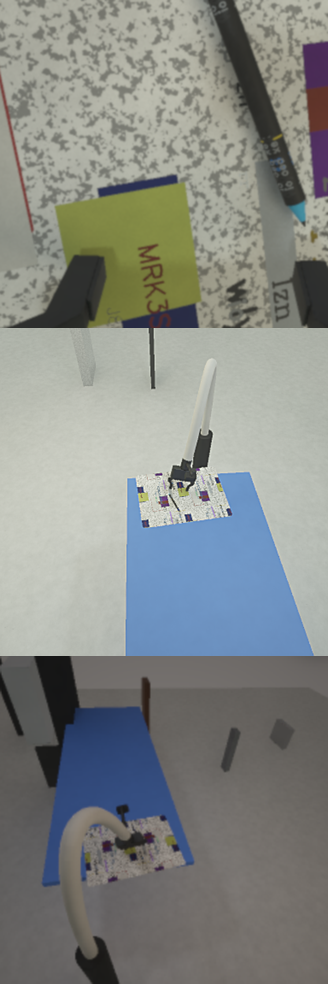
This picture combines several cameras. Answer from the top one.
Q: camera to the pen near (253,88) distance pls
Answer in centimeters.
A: 15 centimeters, roughly.
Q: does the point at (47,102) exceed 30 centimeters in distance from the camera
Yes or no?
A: No.
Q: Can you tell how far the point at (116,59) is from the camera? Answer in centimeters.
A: I'd say 15 centimeters.
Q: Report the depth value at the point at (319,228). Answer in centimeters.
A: Maybe 17 centimeters.
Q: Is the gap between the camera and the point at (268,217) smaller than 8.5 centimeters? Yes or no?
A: No.
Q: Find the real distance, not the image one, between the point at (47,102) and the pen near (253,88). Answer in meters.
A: Approximately 0.07 meters.
